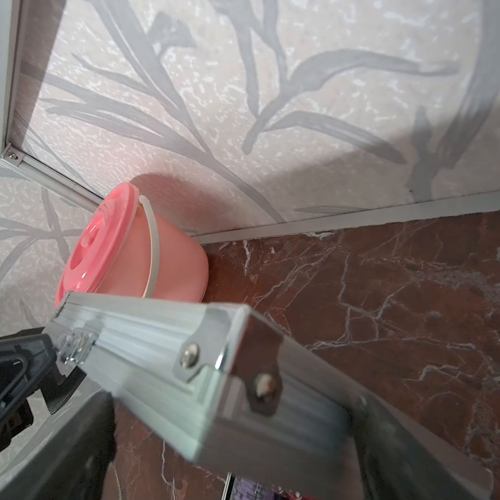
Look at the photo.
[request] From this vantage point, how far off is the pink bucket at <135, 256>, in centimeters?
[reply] 43.1 cm
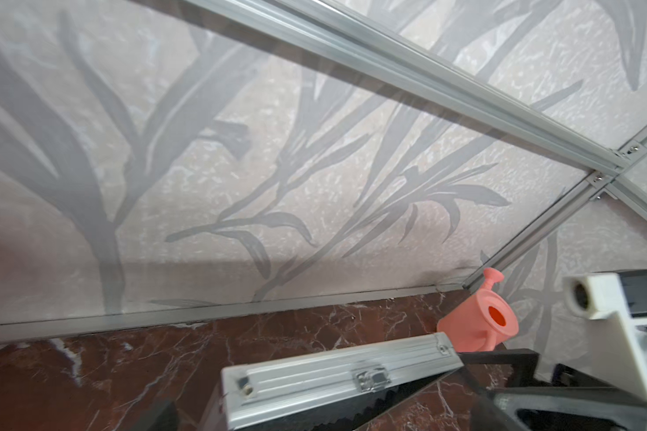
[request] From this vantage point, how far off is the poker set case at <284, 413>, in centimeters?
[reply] 18.2 cm
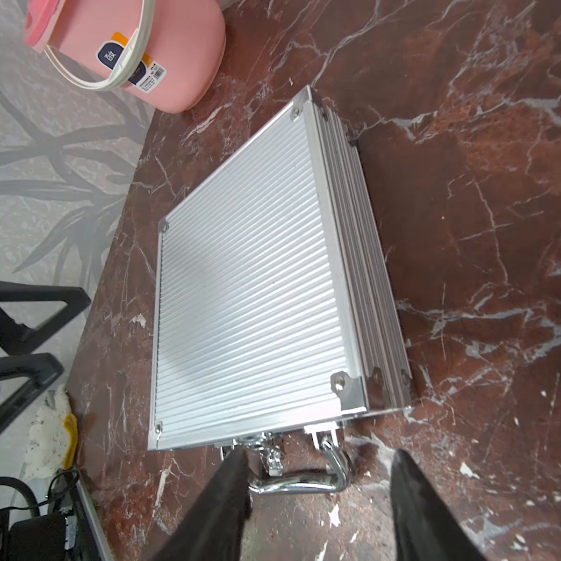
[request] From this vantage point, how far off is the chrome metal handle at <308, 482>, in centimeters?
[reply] 22.2 cm
